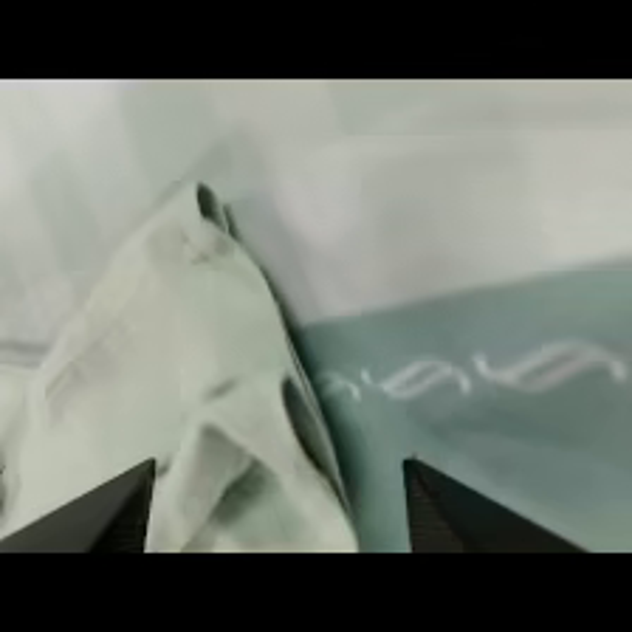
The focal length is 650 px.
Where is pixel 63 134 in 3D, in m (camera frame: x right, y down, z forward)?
(-0.076, -0.079, 0.234)

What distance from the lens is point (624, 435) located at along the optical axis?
0.459 ft

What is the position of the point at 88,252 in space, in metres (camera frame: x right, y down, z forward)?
(-0.073, -0.039, 0.254)

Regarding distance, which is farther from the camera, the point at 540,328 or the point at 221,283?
the point at 221,283

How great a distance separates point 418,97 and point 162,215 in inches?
3.92

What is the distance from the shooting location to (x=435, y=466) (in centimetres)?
17.9

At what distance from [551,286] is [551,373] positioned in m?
0.021

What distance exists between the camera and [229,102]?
17.5 cm

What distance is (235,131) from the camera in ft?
0.583

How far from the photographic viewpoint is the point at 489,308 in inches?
5.85

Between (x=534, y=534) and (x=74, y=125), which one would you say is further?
(x=74, y=125)

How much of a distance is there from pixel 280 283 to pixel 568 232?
8.3cm

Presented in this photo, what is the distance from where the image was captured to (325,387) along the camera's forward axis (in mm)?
195

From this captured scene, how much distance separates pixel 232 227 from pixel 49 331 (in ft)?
0.478

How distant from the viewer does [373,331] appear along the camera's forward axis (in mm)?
174

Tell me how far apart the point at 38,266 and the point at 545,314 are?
0.222m

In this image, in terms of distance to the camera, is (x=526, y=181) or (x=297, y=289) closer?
(x=526, y=181)

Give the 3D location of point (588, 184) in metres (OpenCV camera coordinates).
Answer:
(0.060, -0.032, 0.124)

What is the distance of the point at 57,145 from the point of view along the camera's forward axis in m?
0.239

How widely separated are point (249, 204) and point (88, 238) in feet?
0.300

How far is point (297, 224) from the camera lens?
0.579 feet
